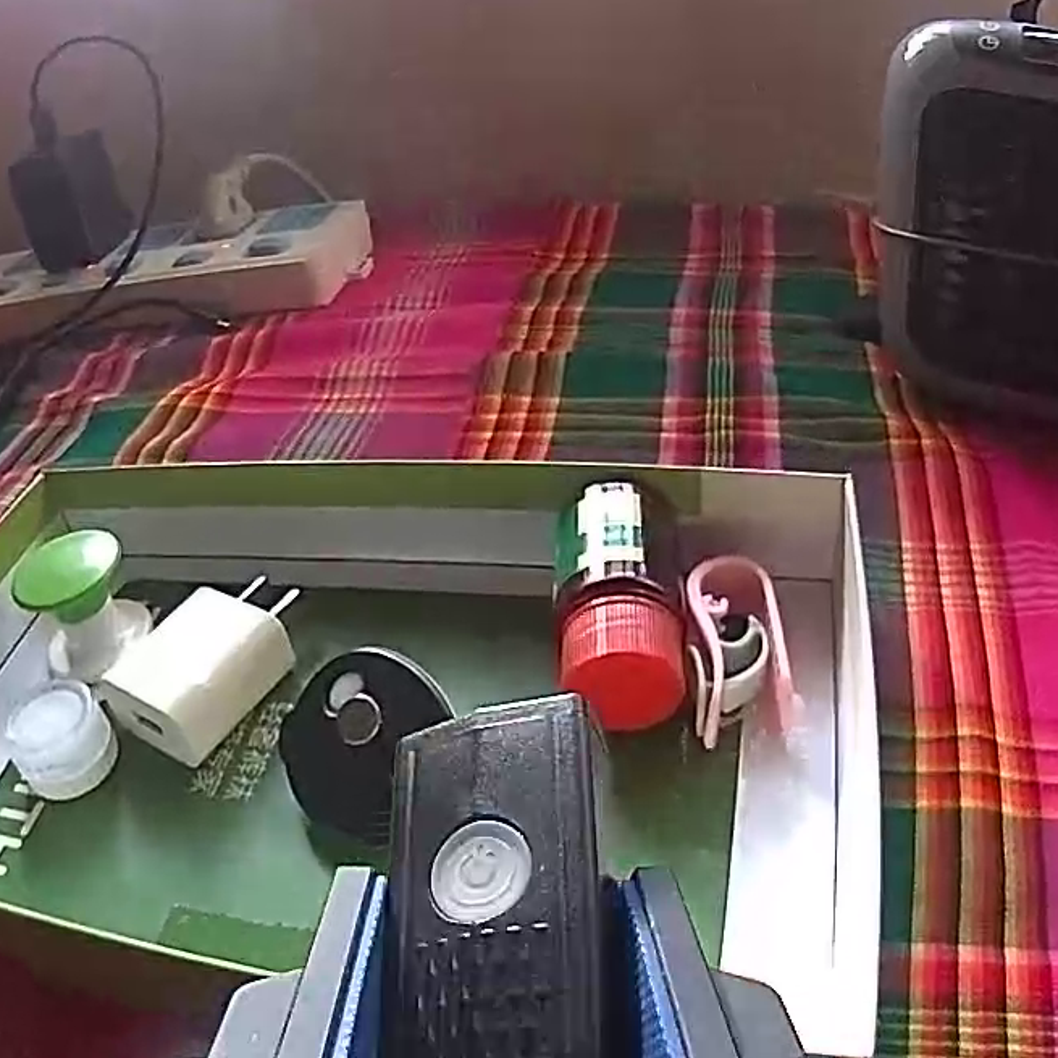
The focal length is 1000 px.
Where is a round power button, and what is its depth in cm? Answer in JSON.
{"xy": [482, 873], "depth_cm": 11.4}
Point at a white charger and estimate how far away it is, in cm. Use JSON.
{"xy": [201, 672], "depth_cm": 23.4}
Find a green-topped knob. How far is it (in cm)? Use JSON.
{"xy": [70, 580], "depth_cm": 25.1}
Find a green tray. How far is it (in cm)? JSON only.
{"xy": [433, 495], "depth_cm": 26.3}
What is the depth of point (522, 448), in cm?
32.3
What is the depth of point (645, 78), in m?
0.425
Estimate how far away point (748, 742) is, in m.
0.223
